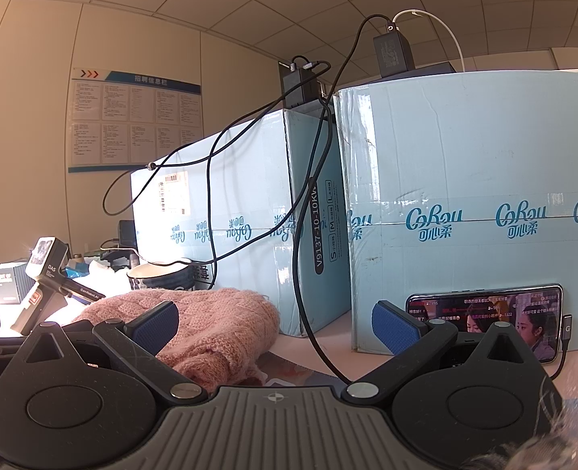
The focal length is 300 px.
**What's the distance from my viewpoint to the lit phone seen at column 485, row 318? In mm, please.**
220 millimetres.

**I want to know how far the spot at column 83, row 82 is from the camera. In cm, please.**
151.0 centimetres.

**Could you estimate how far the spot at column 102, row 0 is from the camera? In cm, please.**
142.1 centimetres.

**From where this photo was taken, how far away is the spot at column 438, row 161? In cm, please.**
23.9 centimetres.

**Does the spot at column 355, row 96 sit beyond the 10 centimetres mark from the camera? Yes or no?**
Yes.

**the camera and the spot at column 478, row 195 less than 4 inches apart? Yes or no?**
No.

